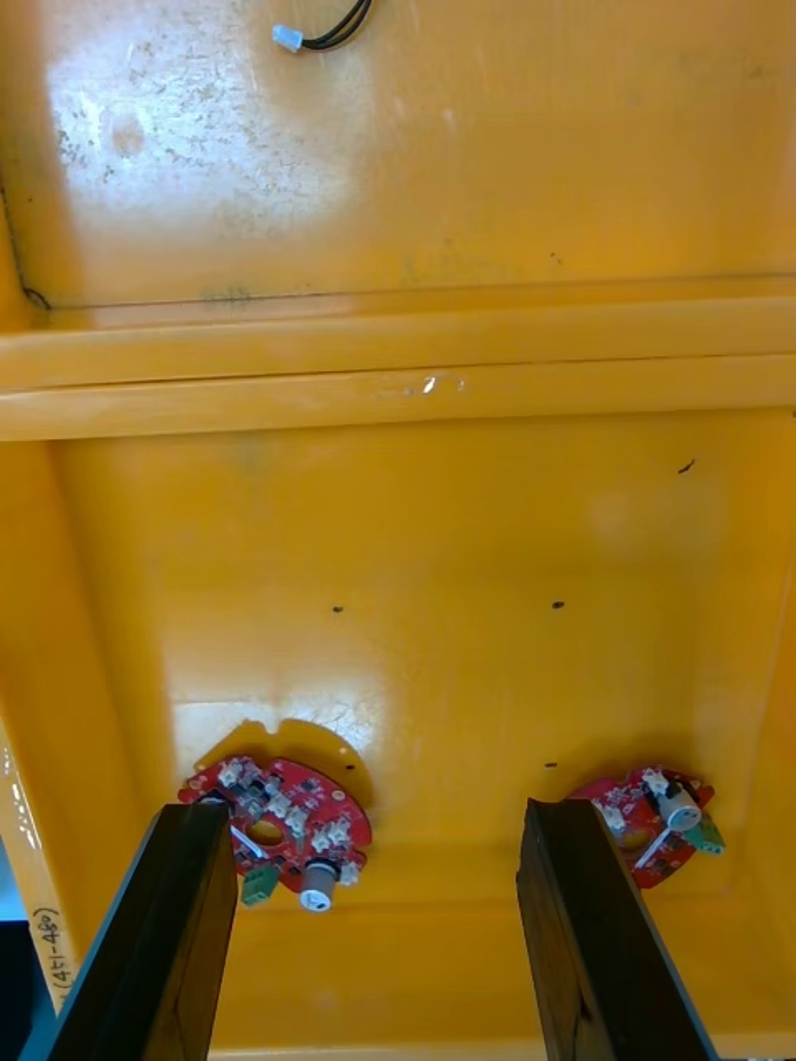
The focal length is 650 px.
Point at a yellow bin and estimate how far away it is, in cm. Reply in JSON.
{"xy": [440, 334], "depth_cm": 18.0}
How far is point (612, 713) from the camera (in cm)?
29.9
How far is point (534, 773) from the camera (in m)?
0.31
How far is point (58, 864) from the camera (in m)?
0.25
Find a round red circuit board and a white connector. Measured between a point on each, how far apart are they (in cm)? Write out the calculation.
Round red circuit board: pixel (289, 816), depth ≈ 29.8 cm
White connector: pixel (289, 38), depth ≈ 20.6 cm
Difference across the image ≈ 29.1 cm
Depth difference = 29.8 − 20.6 = 9.2 cm
Straight-line distance = √(difference across the image² + depth difference²) = √(29.1² + 9.2²) = 30.5 cm
